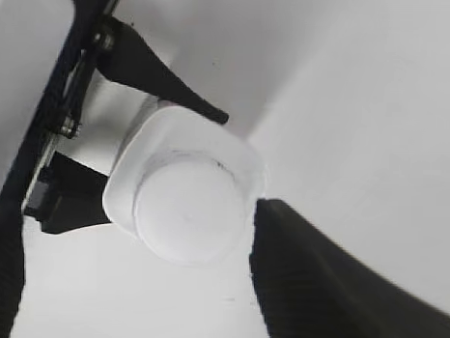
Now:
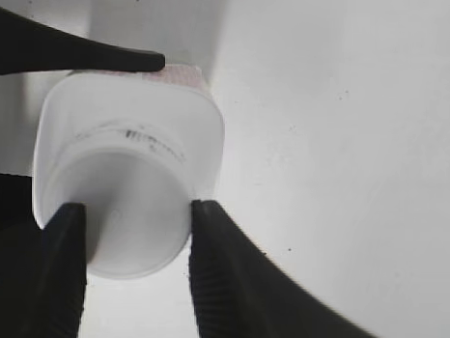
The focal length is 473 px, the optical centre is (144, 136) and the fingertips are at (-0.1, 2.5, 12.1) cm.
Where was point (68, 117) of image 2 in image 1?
[165, 135]
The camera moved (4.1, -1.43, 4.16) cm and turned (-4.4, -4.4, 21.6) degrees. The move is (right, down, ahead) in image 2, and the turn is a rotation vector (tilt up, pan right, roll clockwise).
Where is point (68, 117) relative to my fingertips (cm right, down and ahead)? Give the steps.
Match in image 1: (165, 135)
Lens distortion: small
Without the rotation = (165, 135) rotated by (4.4, 4.4, -21.6) degrees = (192, 85)
Disparity in x = 192 - 68 = 124 px
Pixels from centre = 192 - 144 = 48 px
Depth = (focal length · move right - pixels from centre · move ahead) / disparity = (473 · 4.1 - 48 · 4.16) / 124 = (1939.3 - 199.68) / 124 = 1739.62 / 124 = 14.0 cm
Right of the camera = (x - centre x) · depth / focal length = (68 - 144) · 14.0 / 473 = -2.2 cm
Down from the camera = (y - centre y) · depth / focal length = (117 - 136) · 14.0 / 473 = -0.6 cm
From the fingertips = (right, down, depth) - fingertips = (-2.2, -0.6, 14.0) - (-0.1, 2.5, 12.1) = (-2.1, -3.1, 1.9) cm
Would the fingertips close on that exact spot? no
